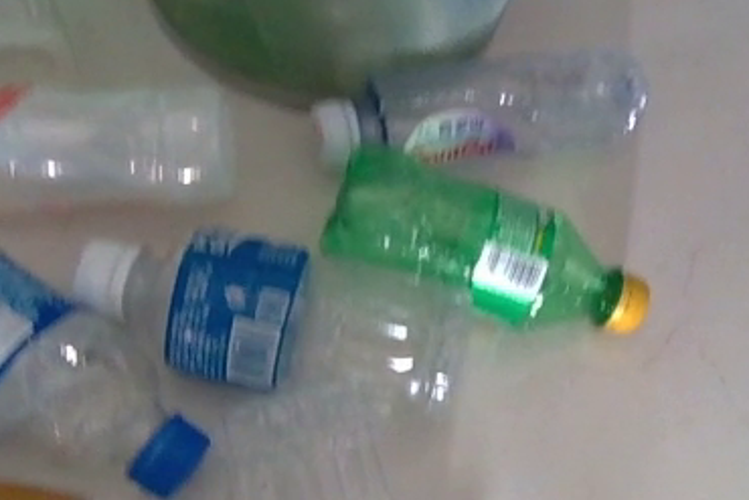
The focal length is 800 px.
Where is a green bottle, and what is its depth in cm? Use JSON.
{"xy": [403, 215], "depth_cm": 35.5}
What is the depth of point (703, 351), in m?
0.42
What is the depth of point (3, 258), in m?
0.31
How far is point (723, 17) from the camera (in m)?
0.56
